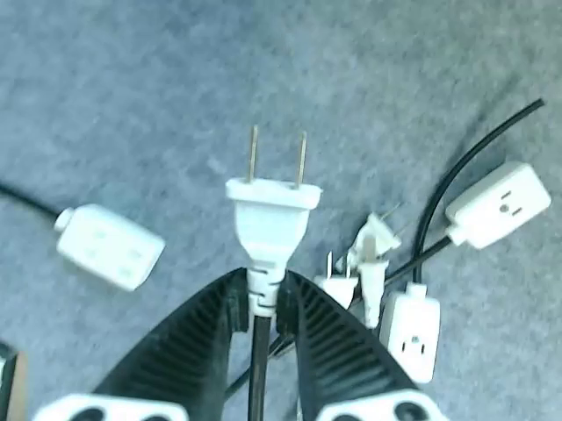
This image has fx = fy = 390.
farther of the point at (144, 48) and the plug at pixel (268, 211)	the point at (144, 48)
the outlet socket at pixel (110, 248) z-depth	9.3 inches
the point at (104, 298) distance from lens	9.6 inches
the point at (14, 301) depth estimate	9.6 inches
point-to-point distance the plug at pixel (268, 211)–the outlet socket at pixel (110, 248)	6.2 inches
